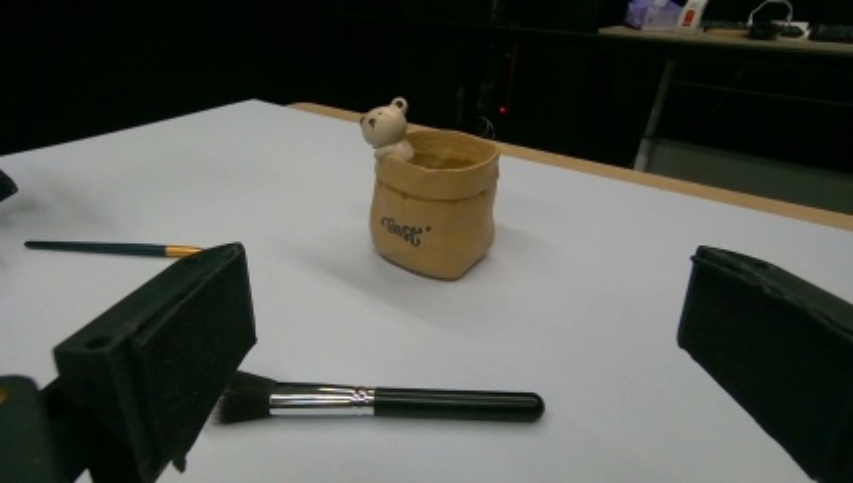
Q: relative to the thin brush at 111,248, is the pot at 433,206 left or right in the picture?
a: right
b: left
A: a
Q: On screen, must the pot at 433,206 move down or up to reach the makeup brush at 403,401?
a: up
b: down
A: b
Q: Is the pot at 433,206 less than 50 millimeters in width?
a: Yes
b: No
A: b
Q: hey, quick one: if someone slid the makeup brush at 403,401 over to the thin brush at 111,248, would it be getting closer to the camera or farther from it?
a: farther
b: closer
A: a
Q: Which direction, right or left, would a robot push the thin brush at 111,248 to get it to the makeup brush at 403,401?
a: right
b: left
A: a
Q: For reaching the makeup brush at 403,401, does the thin brush at 111,248 go up or down in the picture?
a: up
b: down
A: b
